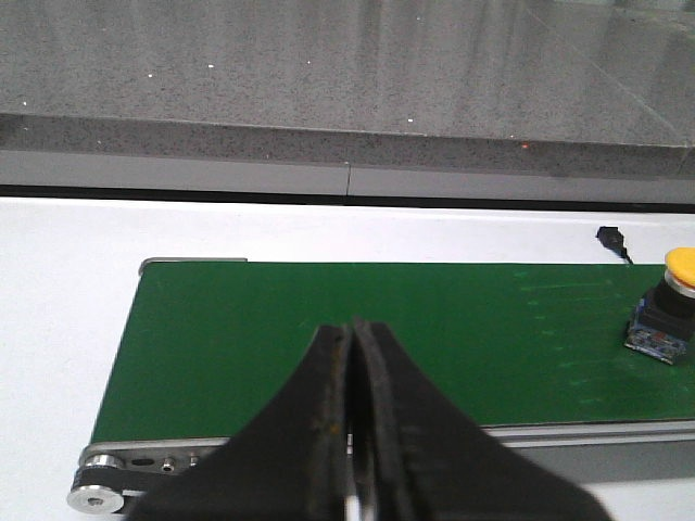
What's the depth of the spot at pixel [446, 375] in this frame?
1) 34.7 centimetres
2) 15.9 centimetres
1

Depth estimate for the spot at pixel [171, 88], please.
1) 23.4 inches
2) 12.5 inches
1

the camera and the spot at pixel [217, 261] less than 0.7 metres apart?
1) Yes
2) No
1

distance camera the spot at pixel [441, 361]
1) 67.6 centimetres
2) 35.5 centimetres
2

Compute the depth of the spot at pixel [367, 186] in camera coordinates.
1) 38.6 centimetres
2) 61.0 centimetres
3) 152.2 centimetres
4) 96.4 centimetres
2

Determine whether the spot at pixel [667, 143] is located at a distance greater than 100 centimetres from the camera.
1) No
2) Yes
1

